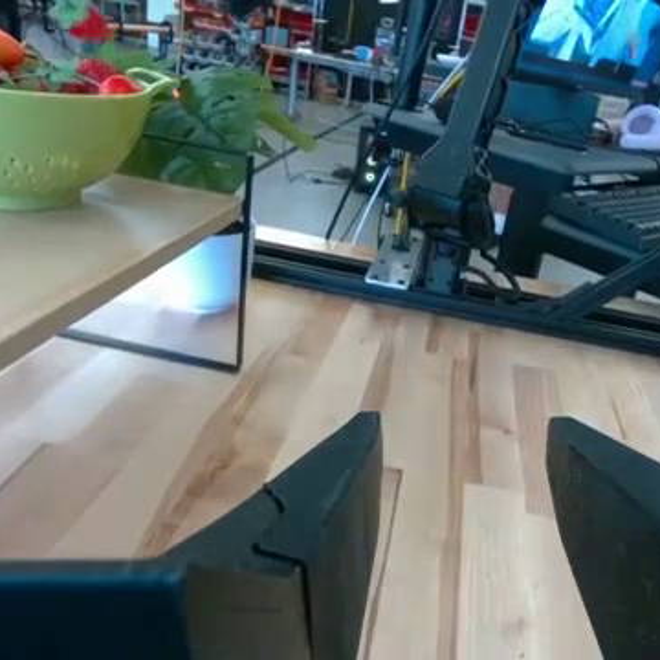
The basket at x=17, y=145 would fall on which page of a book spread, right or left, if the image is printed as-is?
(A) right
(B) left
Answer: (B)
If I poke the basket at x=17, y=145 on its right side, will it slide toward the centre of the photo?
(A) yes
(B) no
Answer: (B)
